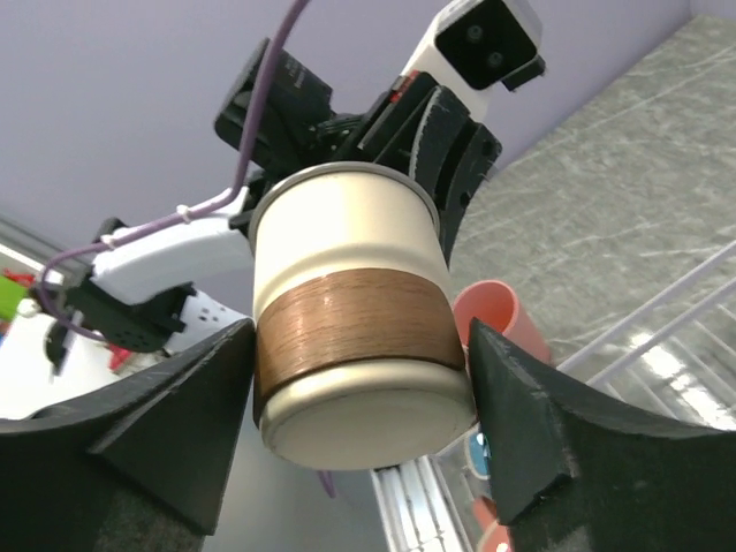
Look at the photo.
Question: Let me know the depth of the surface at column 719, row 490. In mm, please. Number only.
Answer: 43

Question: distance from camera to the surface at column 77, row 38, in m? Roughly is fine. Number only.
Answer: 0.57

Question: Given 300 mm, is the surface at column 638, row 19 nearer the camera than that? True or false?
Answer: false

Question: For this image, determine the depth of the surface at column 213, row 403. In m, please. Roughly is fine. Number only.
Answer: 0.11

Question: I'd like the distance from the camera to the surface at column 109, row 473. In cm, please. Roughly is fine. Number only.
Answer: 7

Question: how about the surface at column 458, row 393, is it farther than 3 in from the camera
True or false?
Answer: true

